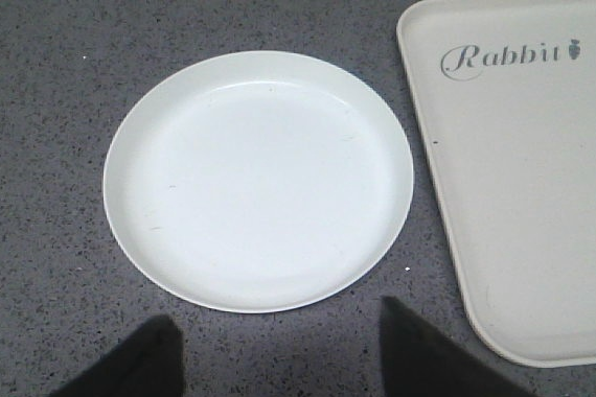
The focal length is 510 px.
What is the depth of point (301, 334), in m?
0.279
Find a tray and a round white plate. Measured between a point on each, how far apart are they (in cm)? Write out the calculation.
Tray: at (528, 188), depth ≈ 31.5 cm
Round white plate: at (257, 177), depth ≈ 32.8 cm
Difference in the image plane ≈ 16.6 cm
Depth difference = 32.8 - 31.5 = 1.3 cm
Distance = √(difference in the image plane² + depth difference²) = √(16.6² + 1.3²) = 16.7 cm
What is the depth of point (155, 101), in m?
0.341
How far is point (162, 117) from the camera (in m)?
0.343
